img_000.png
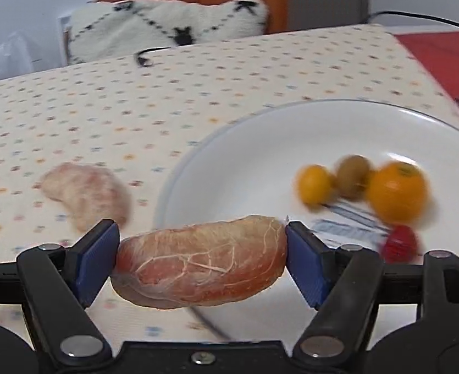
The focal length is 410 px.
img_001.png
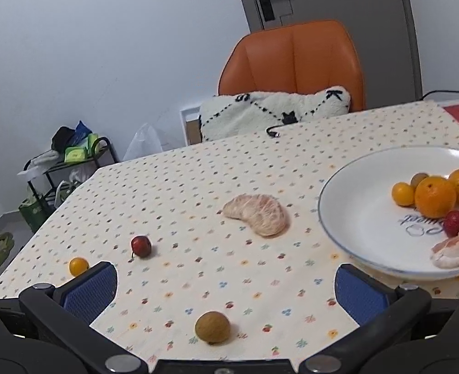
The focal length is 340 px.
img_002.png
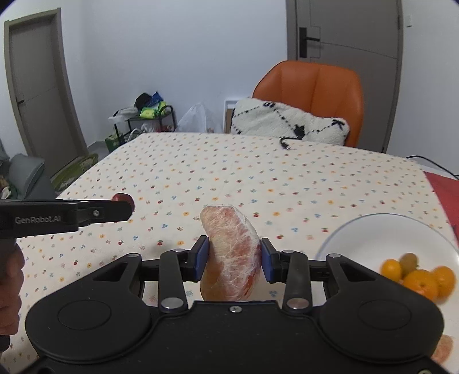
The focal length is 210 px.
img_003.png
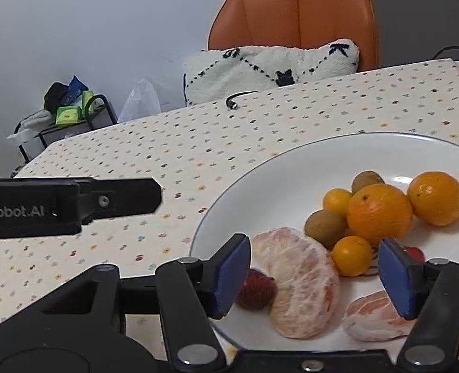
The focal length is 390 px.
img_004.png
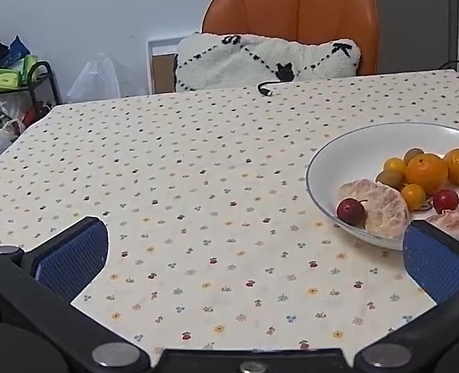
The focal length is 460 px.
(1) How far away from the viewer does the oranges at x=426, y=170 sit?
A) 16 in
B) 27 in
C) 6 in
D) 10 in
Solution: A
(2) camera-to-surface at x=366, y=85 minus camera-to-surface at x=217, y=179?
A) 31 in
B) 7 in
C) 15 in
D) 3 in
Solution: B
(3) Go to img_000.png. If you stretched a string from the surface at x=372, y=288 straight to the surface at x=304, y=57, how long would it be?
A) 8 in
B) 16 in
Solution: B
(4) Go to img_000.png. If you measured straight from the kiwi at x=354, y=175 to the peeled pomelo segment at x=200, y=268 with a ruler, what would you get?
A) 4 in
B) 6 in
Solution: B
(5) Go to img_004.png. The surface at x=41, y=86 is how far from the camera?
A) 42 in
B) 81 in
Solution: B
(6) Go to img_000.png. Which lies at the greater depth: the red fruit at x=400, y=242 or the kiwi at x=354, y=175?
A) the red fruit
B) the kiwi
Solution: B
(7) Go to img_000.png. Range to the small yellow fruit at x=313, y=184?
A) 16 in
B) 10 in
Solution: B
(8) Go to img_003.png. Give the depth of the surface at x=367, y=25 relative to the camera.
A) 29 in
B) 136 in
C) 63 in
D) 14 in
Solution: A
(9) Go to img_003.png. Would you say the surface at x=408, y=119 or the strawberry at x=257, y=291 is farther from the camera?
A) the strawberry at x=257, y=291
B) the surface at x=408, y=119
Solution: B
